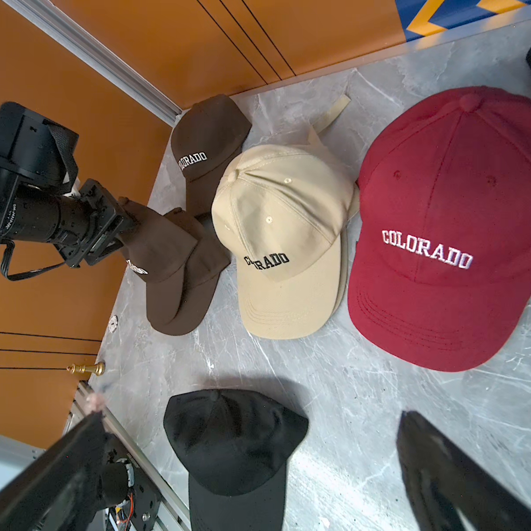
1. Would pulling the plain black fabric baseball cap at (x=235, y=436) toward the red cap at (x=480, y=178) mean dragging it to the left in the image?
no
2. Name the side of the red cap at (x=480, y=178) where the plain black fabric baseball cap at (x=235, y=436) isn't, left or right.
right
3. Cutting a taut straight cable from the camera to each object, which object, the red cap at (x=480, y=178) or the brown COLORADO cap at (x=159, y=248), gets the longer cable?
the brown COLORADO cap
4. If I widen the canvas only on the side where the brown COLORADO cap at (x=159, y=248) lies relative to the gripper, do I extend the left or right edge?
left
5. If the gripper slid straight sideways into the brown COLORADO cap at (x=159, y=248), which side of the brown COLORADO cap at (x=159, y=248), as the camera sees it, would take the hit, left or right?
right
